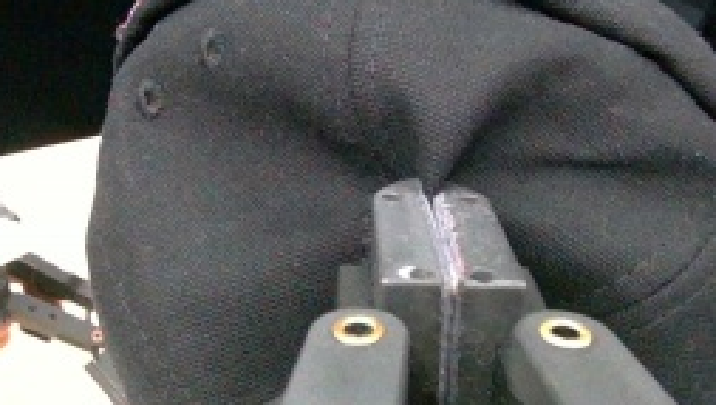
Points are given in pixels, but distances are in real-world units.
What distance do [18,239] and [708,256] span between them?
0.250m

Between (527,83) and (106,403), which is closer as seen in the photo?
(527,83)

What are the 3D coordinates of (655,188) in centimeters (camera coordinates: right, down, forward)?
(5.0, -0.2, 10.4)

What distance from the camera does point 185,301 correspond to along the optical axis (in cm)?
10.6

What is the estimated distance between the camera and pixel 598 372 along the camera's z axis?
63 millimetres

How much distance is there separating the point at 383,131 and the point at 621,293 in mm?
46

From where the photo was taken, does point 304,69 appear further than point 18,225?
No

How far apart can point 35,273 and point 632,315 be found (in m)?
0.296

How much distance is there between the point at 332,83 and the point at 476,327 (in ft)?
0.147

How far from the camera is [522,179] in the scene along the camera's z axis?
105 mm

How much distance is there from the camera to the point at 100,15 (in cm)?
113.9

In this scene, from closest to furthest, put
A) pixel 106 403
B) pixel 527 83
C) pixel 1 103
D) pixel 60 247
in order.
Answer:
pixel 527 83 → pixel 106 403 → pixel 60 247 → pixel 1 103

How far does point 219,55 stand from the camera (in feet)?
0.354

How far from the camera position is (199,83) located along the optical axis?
112 millimetres

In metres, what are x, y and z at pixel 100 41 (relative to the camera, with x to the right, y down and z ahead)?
(-0.493, -0.310, 1.170)

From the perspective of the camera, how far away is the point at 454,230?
0.290ft

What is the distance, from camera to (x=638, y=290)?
0.097 m

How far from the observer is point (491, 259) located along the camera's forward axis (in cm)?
8.2

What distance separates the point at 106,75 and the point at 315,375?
128.3cm

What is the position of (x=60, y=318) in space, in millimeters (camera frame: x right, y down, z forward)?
(-148, 58, 309)

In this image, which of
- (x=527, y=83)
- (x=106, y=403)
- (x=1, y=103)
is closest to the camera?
(x=527, y=83)

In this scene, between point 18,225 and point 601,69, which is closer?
point 601,69
